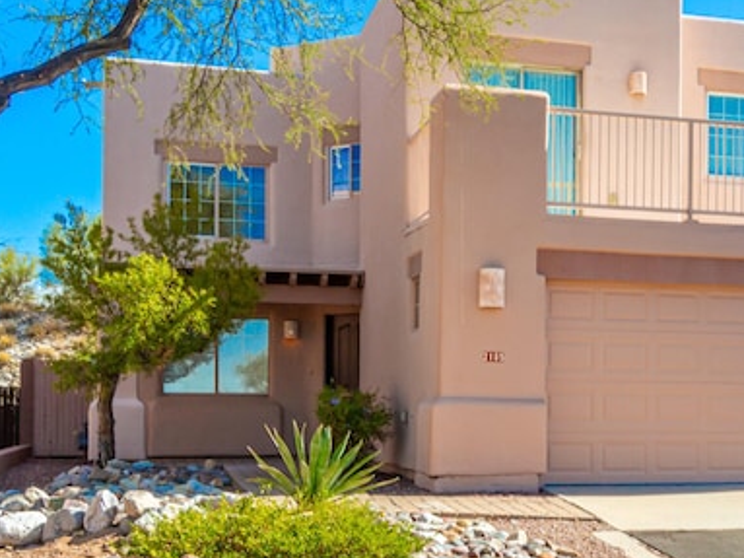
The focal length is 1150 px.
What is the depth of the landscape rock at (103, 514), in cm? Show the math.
Endpoints: (108, 489), (93, 534)
Actual span: about 37.7 cm
Apparent span = sqrt((108 - 93)^2 + (534 - 489)^2) = 47 px
Distance = focal length * actual span / apparent span = 1150 * 37.7 / 47 = 922.4 cm
